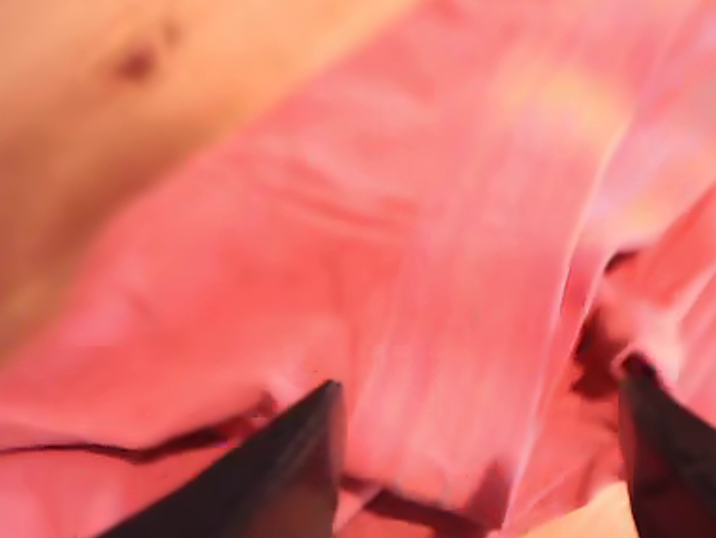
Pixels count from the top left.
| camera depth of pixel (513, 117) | 25.1 cm. |
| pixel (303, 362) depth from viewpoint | 23.4 cm. |
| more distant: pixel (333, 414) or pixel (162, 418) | Pixel (162, 418). |
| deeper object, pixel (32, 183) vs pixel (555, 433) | Pixel (32, 183). |
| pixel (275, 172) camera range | 25.2 cm. |
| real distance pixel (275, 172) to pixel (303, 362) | 5.7 cm. |
